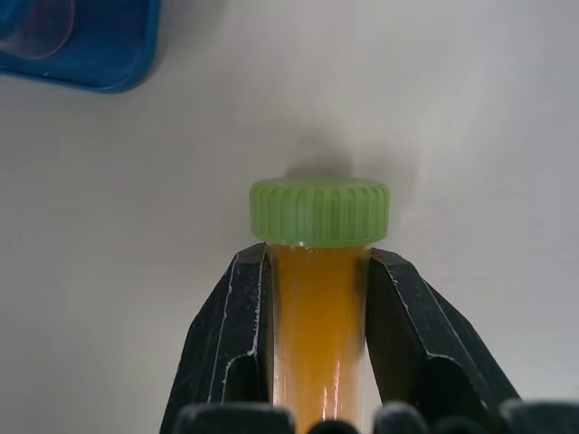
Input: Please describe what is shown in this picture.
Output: The picture shows a black gripper around an orange tube with a green ribbed cap, above a plain pale surface with part of a blue object in the upper left corner.
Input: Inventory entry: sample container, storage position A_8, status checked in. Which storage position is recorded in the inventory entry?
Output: The recorded storage position is A_8.
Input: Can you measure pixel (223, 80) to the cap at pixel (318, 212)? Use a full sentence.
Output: Measured in 3D, the distance from pixel (223, 80) to the cap at pixel (318, 212) is 0.063 m.
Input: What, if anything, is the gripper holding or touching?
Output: The gripper is holding an orange tube with a green cap.
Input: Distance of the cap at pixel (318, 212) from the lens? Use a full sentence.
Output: Seen from the camera, the cap at pixel (318, 212) lies at a depth of 0.075 m.
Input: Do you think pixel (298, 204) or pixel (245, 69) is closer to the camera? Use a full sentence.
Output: Pixel (298, 204) and pixel (245, 69) differ in depth, and the closer of them is pixel (298, 204).
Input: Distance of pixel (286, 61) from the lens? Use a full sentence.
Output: As far as I can tell, pixel (286, 61) is 0.109 m from the camera.
